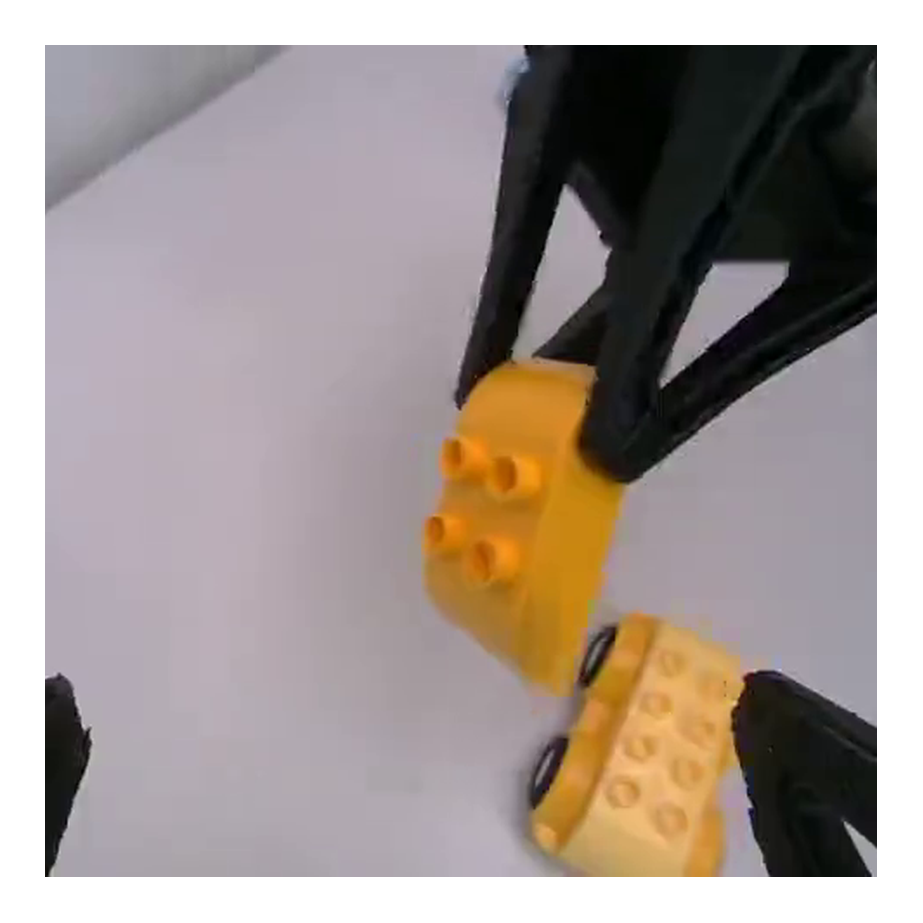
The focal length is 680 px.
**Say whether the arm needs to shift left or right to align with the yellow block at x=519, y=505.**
Right

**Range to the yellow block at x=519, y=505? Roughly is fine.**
5 inches

